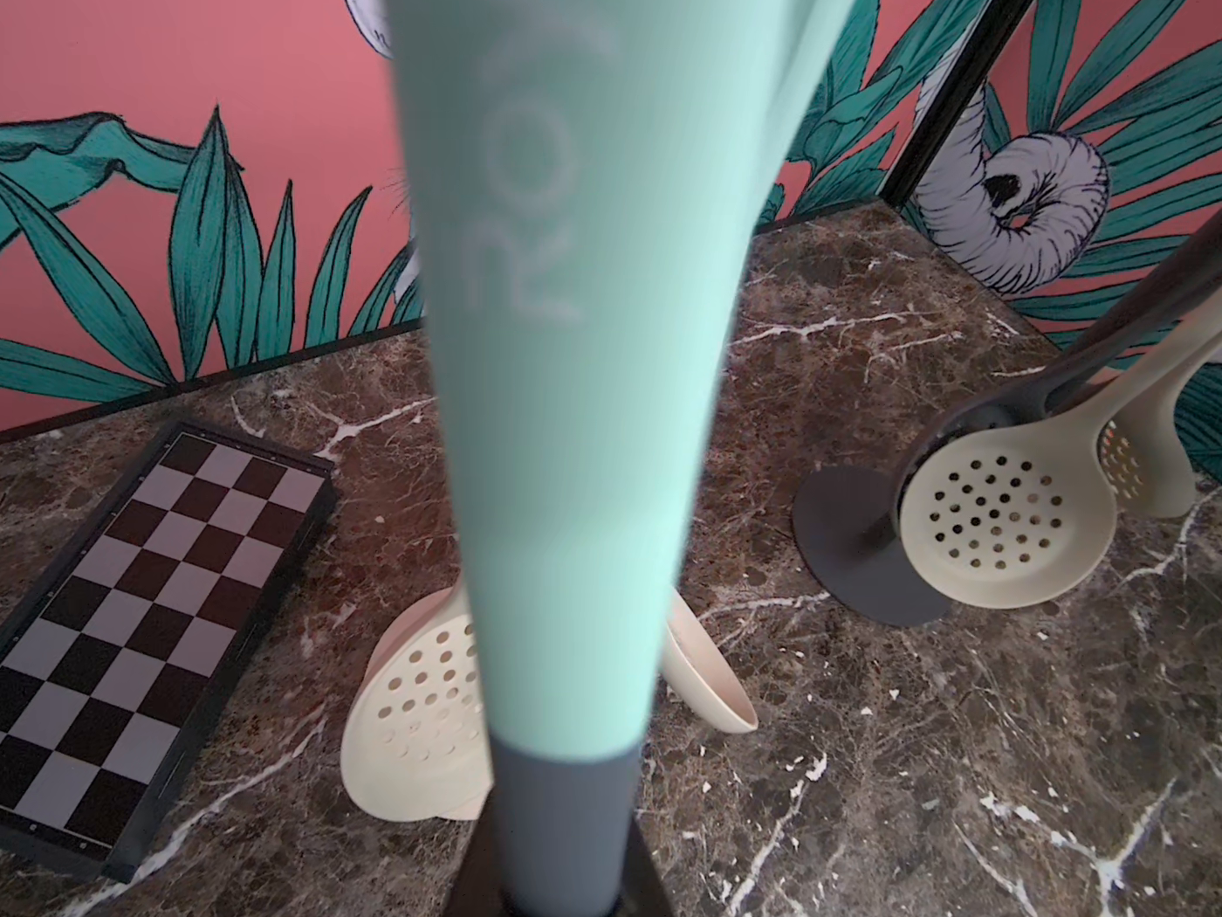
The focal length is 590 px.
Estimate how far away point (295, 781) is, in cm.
34.8
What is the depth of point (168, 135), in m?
0.39
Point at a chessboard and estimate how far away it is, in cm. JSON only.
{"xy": [50, 759], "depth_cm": 30.7}
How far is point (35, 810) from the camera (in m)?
0.29
